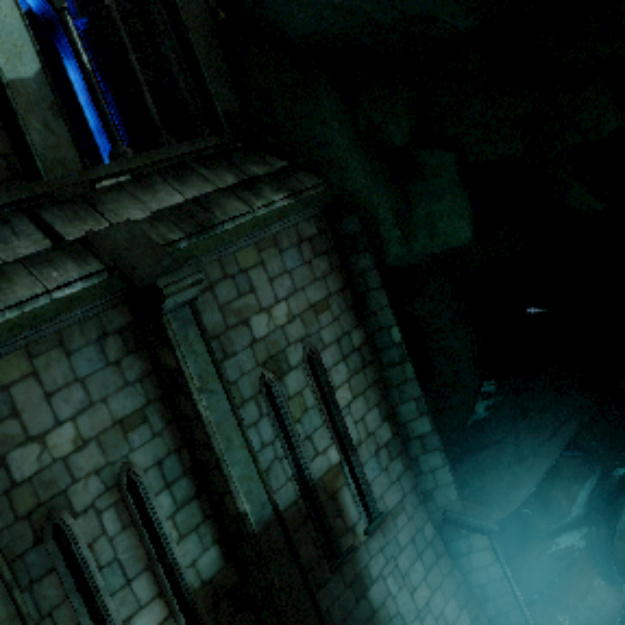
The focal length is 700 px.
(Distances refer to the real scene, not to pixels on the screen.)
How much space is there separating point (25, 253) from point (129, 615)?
168 inches

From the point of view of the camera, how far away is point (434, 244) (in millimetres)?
11344

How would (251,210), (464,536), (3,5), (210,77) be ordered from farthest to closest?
(464,536) → (210,77) → (251,210) → (3,5)

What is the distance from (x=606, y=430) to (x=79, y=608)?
49.6ft

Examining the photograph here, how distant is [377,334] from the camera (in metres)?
11.7

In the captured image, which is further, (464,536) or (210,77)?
(464,536)

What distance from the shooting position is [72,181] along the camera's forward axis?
885 cm

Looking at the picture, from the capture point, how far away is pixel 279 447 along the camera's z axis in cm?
1004

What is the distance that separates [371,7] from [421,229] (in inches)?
181

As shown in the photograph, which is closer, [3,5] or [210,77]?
[3,5]

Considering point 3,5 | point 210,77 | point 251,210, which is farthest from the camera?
point 210,77

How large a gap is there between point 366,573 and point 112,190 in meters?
6.88

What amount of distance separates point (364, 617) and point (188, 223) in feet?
21.3

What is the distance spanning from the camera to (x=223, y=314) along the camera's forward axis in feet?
31.5

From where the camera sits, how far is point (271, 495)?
29.7ft

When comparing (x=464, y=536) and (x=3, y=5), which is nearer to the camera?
(x=3, y=5)

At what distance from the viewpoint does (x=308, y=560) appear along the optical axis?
10.2 m

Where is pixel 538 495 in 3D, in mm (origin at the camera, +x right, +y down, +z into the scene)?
(6019, 4806, 18648)

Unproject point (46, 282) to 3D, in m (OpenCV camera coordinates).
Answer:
(-2.92, -0.35, 7.73)

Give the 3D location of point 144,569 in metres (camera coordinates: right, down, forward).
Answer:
(-1.94, 2.97, 8.34)

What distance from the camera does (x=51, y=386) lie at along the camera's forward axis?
25.6ft

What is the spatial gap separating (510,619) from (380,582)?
126 inches

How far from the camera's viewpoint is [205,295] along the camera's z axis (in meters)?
9.43
